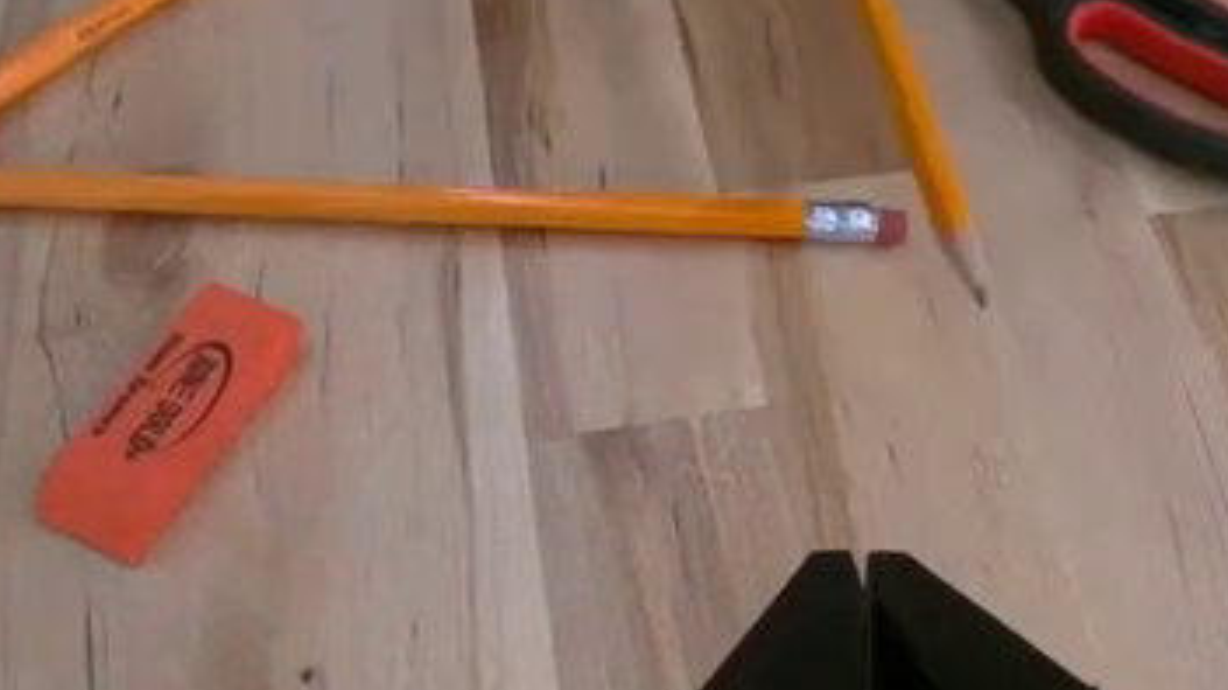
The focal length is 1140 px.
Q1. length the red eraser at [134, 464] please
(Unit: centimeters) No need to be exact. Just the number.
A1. 5

